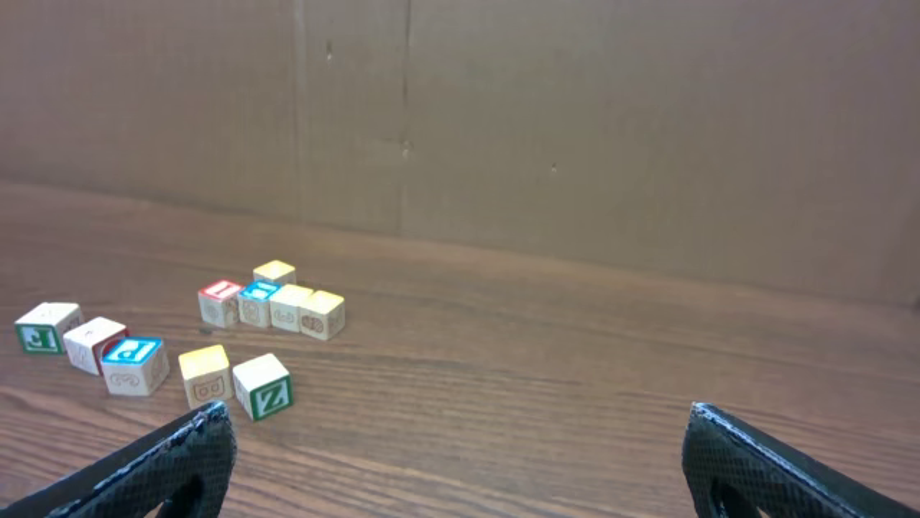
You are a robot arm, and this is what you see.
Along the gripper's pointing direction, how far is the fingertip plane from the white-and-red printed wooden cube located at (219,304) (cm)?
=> 28.7
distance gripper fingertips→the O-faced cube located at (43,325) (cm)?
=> 42.2
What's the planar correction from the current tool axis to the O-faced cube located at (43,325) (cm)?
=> 32.7 left, 12.9 down
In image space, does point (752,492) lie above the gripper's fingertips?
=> no
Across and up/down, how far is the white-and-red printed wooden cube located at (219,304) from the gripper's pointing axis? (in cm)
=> 21.4 left, 14.0 down
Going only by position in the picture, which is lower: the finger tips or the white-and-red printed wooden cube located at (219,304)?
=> the finger tips
